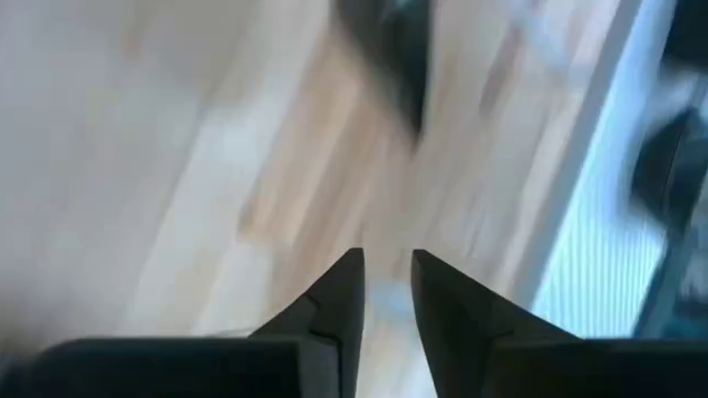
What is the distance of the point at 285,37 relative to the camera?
230mm

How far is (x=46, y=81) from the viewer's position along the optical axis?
16.8 cm

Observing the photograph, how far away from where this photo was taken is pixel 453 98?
0.329 metres

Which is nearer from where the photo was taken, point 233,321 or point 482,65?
point 233,321

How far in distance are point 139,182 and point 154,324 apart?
0.289 feet

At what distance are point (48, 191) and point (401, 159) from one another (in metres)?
0.234

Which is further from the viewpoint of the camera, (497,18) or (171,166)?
(497,18)

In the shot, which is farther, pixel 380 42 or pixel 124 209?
pixel 380 42

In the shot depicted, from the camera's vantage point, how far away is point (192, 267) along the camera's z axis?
0.224 meters

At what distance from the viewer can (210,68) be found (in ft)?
0.682

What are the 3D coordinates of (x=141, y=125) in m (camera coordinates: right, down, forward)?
(-0.115, -0.040, 0.193)

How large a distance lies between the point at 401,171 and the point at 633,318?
0.847 ft

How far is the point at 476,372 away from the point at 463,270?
34.7cm

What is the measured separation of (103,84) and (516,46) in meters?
0.362

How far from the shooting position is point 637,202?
0.888 ft

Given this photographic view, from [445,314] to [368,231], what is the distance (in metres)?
0.225

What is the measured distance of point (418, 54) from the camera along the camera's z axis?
295 mm

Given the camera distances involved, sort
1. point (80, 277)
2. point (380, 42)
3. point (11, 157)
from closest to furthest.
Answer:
point (11, 157) < point (80, 277) < point (380, 42)

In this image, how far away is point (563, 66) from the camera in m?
0.429

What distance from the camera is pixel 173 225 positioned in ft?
0.698

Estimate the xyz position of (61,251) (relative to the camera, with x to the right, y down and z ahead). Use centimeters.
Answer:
(-15.0, 2.7, 18.4)

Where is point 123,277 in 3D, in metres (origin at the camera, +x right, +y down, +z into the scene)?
(-0.131, 0.044, 0.203)

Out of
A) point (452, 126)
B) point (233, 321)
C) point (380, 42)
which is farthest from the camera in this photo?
point (452, 126)
